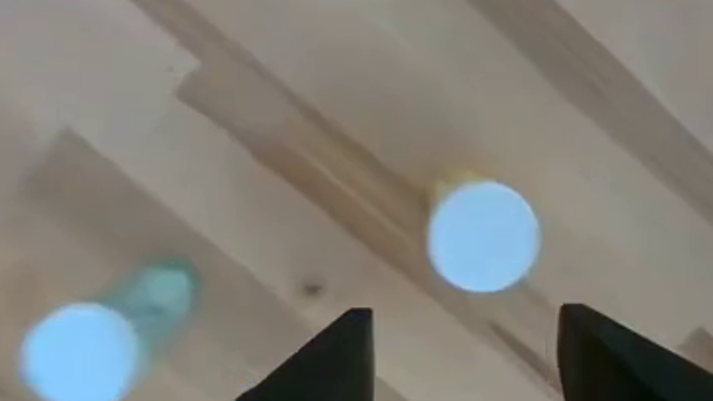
In the camera's view, which way would the teal bottle at (x=84, y=357) need to slide to line up with the white-capped bottle at (x=484, y=236): left or right?

Right.

After rotating the photo 90 degrees counterclockwise, is the white-capped bottle at (x=484, y=236) lower or higher than the teal bottle at (x=84, y=357)?

Higher.

